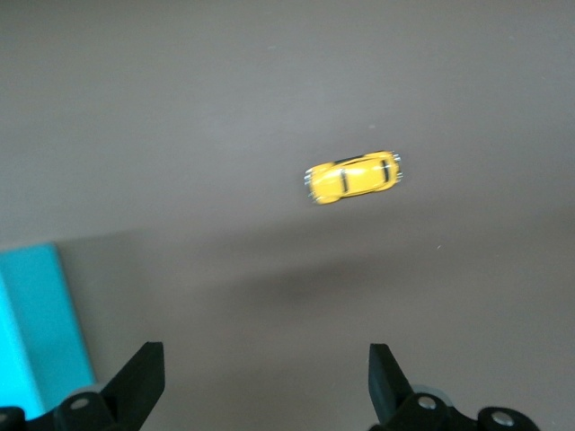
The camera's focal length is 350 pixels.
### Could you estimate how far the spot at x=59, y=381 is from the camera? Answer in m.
0.41 m

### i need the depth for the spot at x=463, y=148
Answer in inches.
17 in

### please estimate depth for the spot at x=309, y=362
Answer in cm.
46 cm

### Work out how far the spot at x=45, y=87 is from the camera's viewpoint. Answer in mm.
409 mm

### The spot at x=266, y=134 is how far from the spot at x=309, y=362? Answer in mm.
300 mm

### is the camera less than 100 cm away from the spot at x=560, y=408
Yes

